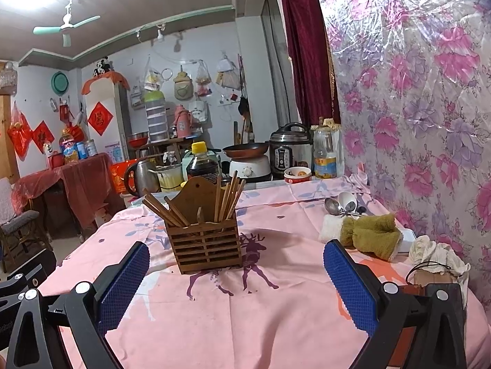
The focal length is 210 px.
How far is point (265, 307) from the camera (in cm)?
31.1
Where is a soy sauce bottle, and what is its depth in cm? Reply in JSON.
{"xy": [204, 167], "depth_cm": 46.5}
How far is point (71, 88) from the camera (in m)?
2.287
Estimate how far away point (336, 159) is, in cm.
86.6
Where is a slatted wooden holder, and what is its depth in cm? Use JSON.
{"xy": [206, 245], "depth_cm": 42.2}
